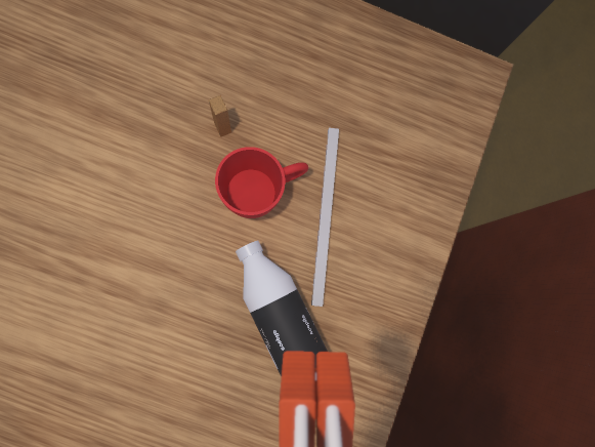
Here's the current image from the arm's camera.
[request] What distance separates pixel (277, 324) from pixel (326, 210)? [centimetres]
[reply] 15.8
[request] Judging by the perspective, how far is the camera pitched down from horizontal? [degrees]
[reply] 80
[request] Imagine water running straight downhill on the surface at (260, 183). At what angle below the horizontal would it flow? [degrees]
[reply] 0
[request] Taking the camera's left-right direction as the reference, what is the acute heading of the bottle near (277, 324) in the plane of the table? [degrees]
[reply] 64
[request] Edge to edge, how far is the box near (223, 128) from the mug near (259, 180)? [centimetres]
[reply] 4.2
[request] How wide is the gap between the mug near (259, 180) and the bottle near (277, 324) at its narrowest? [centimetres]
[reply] 2.7
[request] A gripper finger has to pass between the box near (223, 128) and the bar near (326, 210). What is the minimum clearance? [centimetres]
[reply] 12.2
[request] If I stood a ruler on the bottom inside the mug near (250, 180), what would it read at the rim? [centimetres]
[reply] 6.0
